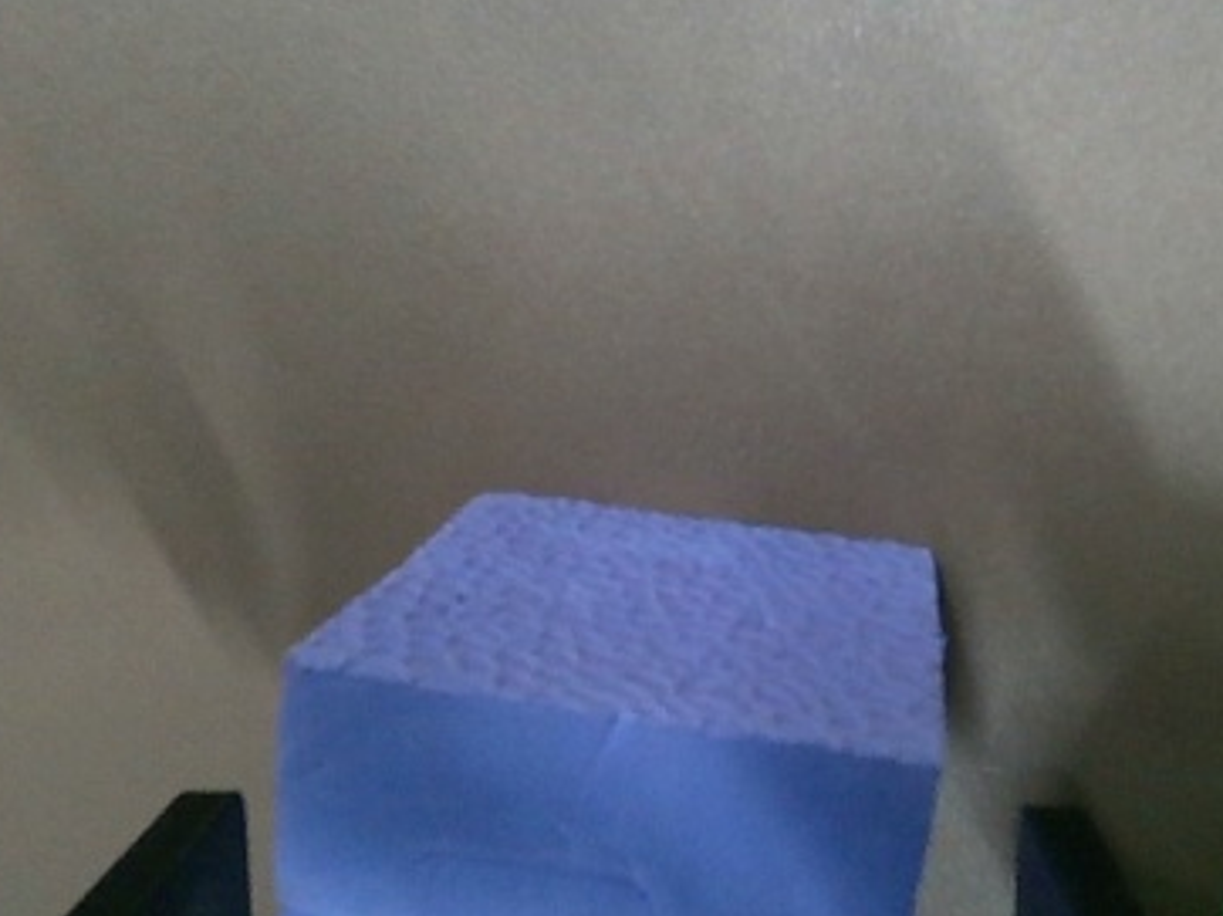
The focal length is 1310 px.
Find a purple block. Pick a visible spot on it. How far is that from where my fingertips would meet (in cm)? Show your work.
Where the fingertips would meet: pixel (634, 871), depth ~ 16.4 cm
Purple block: pixel (613, 752), depth ~ 11.5 cm
Ahead = object depth - fingertip depth = 11.5 - 16.4 = -4.9 cm
Right of the fingertips ~ 0.1 cm
Down from the fingertips ~ -2.9 cm
Total distance = sqrt(ahead**2 + right**2 + down**2) = sqrt((-4.9)**2 + 0.1**2 + (-2.9)**2) = 5.7 cm
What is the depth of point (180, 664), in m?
0.186
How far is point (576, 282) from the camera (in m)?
0.167
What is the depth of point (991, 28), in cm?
15.4
